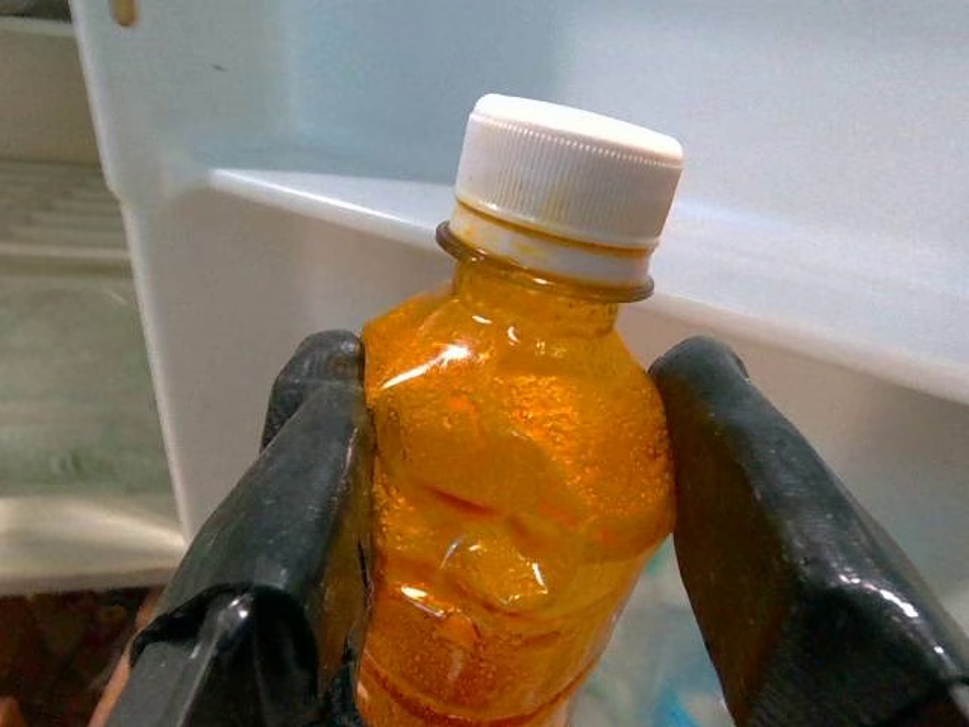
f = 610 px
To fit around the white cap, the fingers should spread 1.0 inches.
